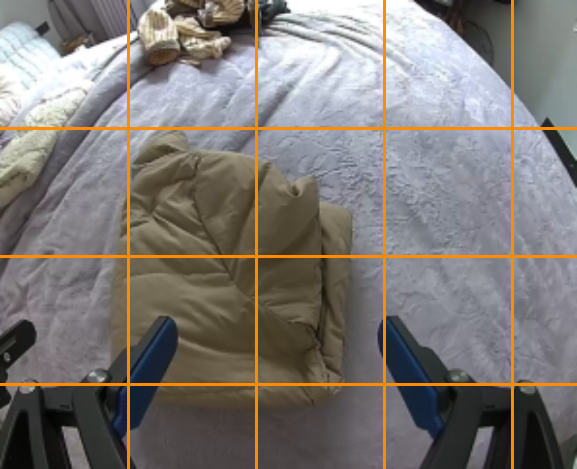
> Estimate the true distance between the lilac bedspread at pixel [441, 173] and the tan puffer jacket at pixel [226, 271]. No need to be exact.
About 39 centimetres, straight-line.
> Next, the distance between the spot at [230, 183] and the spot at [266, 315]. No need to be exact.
Roughly 14 centimetres.
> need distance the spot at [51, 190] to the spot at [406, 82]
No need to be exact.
Looks like 94 centimetres.
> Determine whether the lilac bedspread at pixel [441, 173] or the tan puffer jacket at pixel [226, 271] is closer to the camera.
Looks like the tan puffer jacket.
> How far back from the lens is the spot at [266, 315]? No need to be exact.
The camera is 26 centimetres from the spot at [266, 315].
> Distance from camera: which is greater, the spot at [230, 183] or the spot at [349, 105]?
the spot at [349, 105]
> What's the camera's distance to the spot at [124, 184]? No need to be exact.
50 centimetres or so.
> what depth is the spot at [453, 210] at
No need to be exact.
Roughly 39 centimetres.
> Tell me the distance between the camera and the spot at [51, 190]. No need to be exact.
About 52 centimetres from the camera.
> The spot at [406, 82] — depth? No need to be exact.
Around 56 centimetres.
